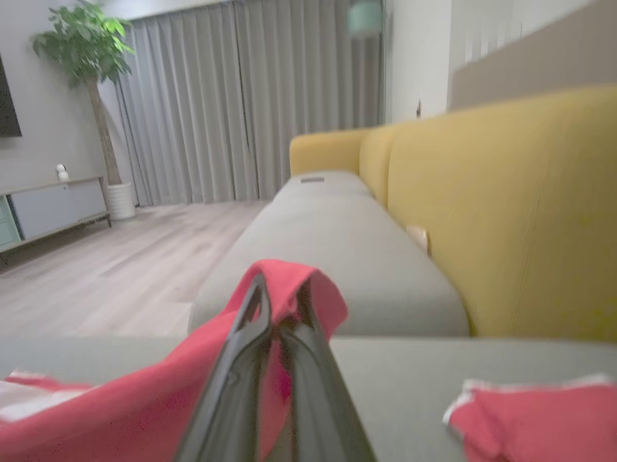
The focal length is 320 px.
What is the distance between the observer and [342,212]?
1.228 metres

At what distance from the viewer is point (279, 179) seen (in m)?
3.743

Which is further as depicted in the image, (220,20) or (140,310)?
(220,20)

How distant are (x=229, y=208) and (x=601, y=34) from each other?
2979 mm

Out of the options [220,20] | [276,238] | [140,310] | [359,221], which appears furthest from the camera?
[220,20]

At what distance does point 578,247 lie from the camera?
496mm

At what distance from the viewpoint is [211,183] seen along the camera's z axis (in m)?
3.780

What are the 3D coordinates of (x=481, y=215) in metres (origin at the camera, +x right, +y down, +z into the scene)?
(0.319, -0.026, 0.627)

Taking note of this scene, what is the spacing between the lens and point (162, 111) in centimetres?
359.4

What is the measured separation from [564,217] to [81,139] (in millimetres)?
3699

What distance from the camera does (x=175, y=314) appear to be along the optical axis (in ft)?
4.004

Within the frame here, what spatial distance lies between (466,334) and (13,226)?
2.563 metres

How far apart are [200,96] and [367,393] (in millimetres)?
3835

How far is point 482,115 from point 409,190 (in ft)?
1.478

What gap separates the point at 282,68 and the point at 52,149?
7.742 feet

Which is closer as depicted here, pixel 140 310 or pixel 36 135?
pixel 140 310

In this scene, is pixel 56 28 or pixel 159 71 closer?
pixel 56 28

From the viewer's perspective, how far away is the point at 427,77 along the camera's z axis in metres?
1.968

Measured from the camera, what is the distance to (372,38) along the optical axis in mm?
3359

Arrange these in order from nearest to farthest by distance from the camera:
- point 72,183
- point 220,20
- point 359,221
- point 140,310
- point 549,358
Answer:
1. point 549,358
2. point 359,221
3. point 140,310
4. point 72,183
5. point 220,20

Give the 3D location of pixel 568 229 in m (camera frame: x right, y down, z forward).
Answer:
(0.375, -0.001, 0.492)

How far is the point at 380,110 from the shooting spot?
3.517 m

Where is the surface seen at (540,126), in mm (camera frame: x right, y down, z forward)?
(343, -154, 513)
